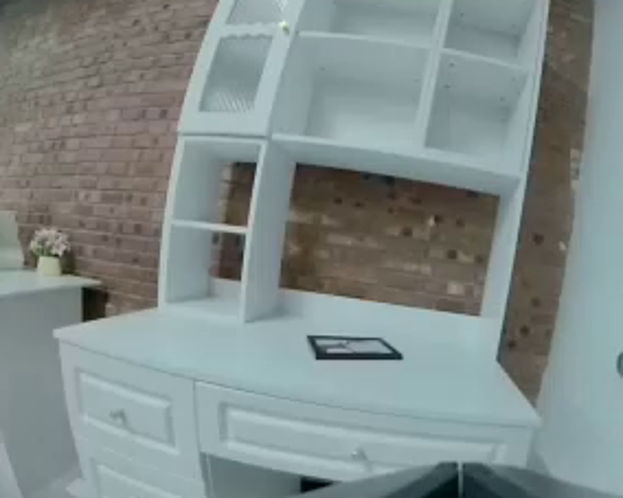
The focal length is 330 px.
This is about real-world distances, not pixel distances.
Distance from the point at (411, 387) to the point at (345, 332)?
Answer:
15.7 in
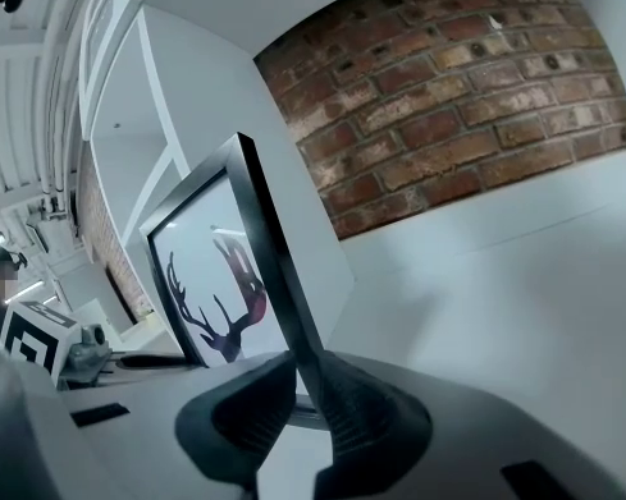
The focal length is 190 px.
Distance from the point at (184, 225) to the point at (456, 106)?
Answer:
18.0 in
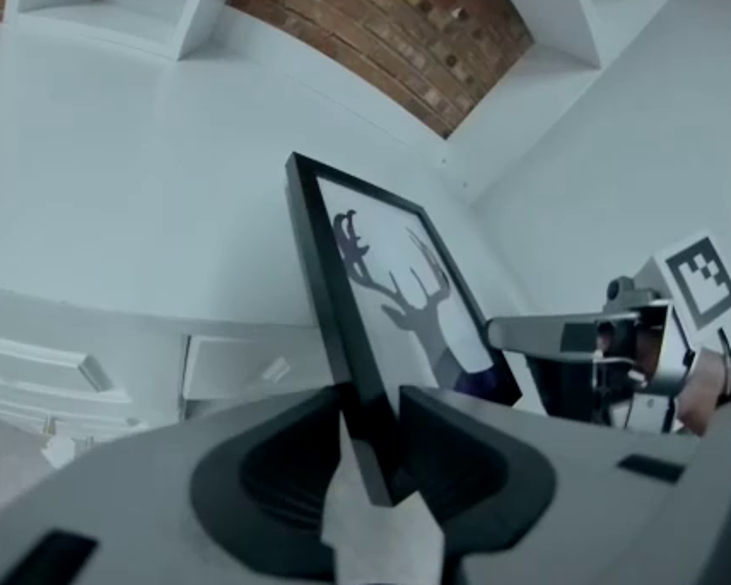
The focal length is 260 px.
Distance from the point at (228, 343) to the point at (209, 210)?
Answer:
3.3 in
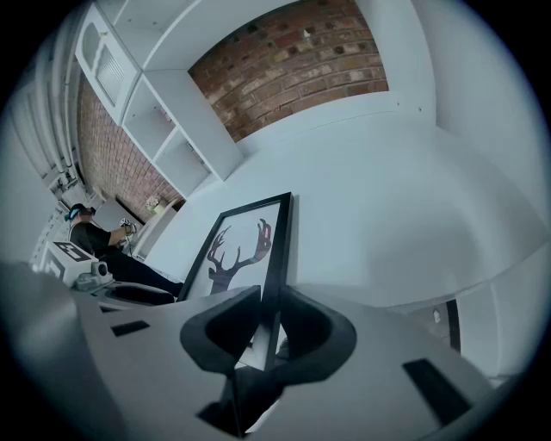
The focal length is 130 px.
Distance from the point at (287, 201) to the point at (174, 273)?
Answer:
11.0 in
